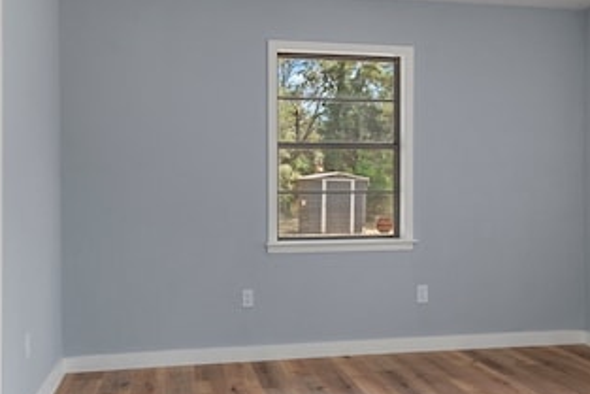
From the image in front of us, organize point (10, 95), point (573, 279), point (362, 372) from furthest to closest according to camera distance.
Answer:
point (573, 279) > point (362, 372) > point (10, 95)

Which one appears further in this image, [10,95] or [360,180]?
[360,180]

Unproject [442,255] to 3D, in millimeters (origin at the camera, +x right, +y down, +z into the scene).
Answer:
(1069, 423, 4208)

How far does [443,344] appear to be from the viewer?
421 cm

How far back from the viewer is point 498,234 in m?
4.29

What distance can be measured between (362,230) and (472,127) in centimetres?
111

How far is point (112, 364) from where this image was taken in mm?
3763

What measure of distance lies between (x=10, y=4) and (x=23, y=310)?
4.58ft

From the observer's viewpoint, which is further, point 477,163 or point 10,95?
point 477,163

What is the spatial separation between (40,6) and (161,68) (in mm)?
868

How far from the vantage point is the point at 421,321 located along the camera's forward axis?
419 centimetres

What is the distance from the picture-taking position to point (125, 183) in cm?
380

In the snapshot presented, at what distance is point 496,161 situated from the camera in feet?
14.1

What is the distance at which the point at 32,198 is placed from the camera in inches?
115

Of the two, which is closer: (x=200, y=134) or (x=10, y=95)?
(x=10, y=95)

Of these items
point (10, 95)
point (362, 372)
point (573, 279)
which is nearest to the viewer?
point (10, 95)

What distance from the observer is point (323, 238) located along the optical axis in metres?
4.14

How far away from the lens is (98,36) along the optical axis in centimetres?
373

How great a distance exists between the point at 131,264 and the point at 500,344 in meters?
2.72

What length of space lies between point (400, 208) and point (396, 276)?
1.61 ft

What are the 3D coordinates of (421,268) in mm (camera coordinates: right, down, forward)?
(912, 515, 4182)

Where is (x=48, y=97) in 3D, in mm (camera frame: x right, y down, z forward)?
(-1429, -580, 3328)

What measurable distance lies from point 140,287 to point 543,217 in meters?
2.97
